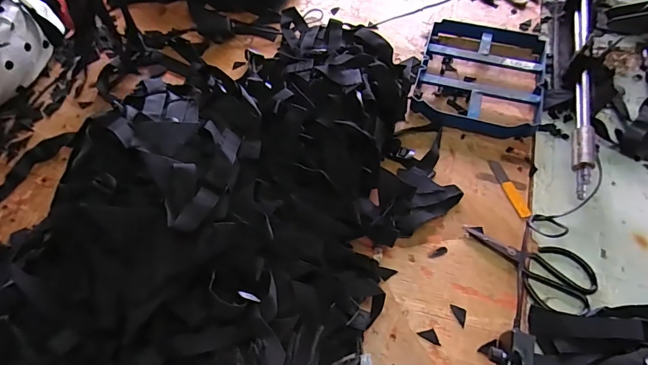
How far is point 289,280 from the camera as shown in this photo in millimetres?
488

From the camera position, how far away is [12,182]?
68.7 centimetres

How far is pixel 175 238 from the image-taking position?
483 mm

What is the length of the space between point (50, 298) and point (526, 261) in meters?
0.656

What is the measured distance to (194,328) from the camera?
1.594ft

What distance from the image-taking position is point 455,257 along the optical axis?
58.6 cm

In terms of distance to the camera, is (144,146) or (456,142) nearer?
(144,146)

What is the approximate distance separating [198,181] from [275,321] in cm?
19.4

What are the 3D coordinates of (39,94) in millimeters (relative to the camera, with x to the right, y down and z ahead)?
(-580, -179, 807)

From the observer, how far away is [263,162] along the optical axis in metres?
0.534

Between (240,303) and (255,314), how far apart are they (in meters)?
0.026

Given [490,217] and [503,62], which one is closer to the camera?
[490,217]

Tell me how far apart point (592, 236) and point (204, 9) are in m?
0.893

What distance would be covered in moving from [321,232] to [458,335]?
0.237m

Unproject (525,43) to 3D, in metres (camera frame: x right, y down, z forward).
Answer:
(0.391, -0.270, 0.761)

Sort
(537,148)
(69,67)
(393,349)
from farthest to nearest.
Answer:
(69,67) → (537,148) → (393,349)

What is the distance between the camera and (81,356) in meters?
0.501

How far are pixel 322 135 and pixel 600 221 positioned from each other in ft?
1.452

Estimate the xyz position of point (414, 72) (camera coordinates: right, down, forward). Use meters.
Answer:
(0.175, -0.214, 0.763)

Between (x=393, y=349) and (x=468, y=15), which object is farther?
(x=468, y=15)

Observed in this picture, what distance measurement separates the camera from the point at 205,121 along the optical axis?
0.525 m

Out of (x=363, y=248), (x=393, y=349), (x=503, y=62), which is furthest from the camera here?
(x=503, y=62)

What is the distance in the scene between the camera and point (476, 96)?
2.295ft
